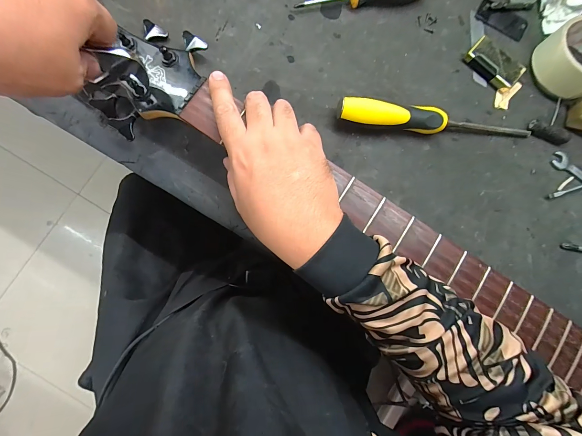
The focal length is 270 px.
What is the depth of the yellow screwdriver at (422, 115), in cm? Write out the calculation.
Edge pixels: (338, 107), (530, 134)
Actual size parallel to the image plane ~ 23.0 cm
Size in the image = sqrt((530 - 338)**2 + (134 - 107)**2) = 194 px
Distance = focal length * actual size / size in the image = 270 * 23.0 / 194 = 32.0 cm
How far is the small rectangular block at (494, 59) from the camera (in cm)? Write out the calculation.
Edge pixels: (471, 46), (516, 82)
Actual size parallel to the image plane ~ 7.2 cm
Size in the image = sqrt((516 - 471)**2 + (82 - 46)**2) = 58 px
Distance = focal length * actual size / size in the image = 270 * 7.2 / 58 = 33.5 cm
